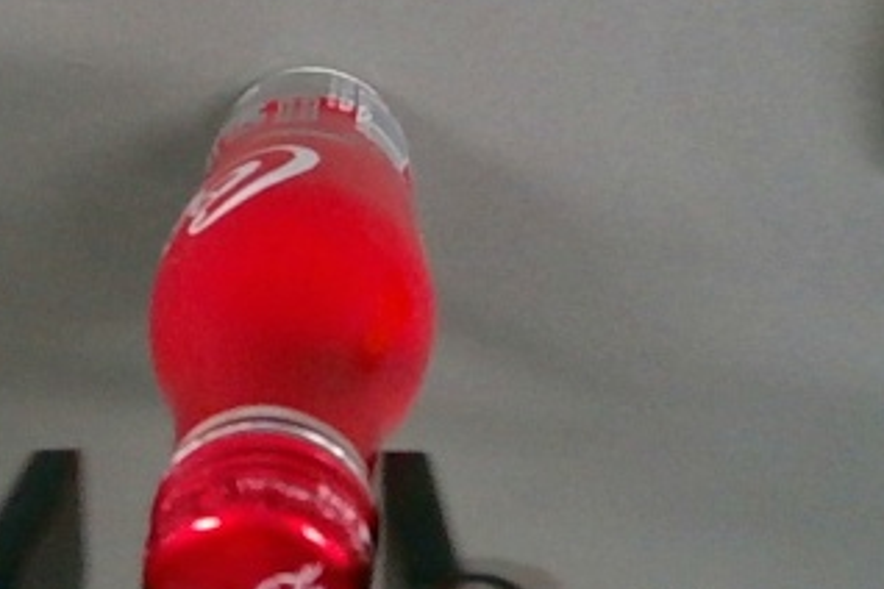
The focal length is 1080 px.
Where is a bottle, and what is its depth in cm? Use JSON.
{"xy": [290, 293], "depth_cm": 16.8}
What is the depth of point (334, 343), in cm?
16.4
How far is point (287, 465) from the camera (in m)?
0.13
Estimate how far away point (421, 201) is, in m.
0.30
